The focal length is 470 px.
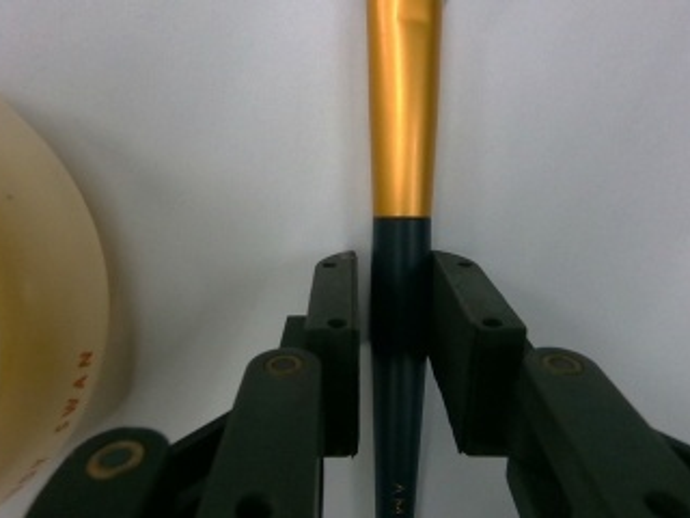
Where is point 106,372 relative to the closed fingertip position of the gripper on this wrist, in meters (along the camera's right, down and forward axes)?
(-0.071, 0.021, 0.003)

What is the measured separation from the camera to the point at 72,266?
0.297 ft

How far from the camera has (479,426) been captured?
0.240 feet

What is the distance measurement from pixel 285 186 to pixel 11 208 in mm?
52

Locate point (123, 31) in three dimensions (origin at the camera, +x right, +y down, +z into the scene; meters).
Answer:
(-0.049, -0.051, 0.104)

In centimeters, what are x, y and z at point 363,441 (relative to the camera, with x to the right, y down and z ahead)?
(0.4, 4.0, 10.2)

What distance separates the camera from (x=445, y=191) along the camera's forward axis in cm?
10.6

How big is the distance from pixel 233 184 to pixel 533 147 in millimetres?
69

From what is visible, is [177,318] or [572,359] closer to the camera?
[572,359]

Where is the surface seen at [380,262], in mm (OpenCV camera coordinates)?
(7, 1, 88)

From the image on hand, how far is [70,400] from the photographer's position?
93mm

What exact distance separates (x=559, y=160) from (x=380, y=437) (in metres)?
0.07

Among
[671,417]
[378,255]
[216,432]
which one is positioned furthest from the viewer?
[671,417]

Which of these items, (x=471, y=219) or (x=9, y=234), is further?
(x=471, y=219)

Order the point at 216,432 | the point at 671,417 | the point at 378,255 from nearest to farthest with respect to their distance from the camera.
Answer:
the point at 216,432 → the point at 378,255 → the point at 671,417

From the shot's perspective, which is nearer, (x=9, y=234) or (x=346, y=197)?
(x=9, y=234)

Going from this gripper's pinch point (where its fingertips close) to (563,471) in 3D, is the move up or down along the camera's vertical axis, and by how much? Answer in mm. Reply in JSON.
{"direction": "down", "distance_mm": 18}

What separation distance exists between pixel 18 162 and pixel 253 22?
5.5 centimetres

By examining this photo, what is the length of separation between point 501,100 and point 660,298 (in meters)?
0.06

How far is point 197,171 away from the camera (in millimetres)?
108

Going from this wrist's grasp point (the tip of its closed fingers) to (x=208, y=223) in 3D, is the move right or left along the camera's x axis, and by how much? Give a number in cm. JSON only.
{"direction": "left", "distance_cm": 4.5}

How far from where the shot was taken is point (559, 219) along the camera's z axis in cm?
10.6

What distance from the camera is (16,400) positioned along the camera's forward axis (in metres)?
0.08

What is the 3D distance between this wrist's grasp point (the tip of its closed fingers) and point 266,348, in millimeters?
35

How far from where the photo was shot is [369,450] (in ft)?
0.33

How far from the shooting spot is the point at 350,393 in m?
0.07
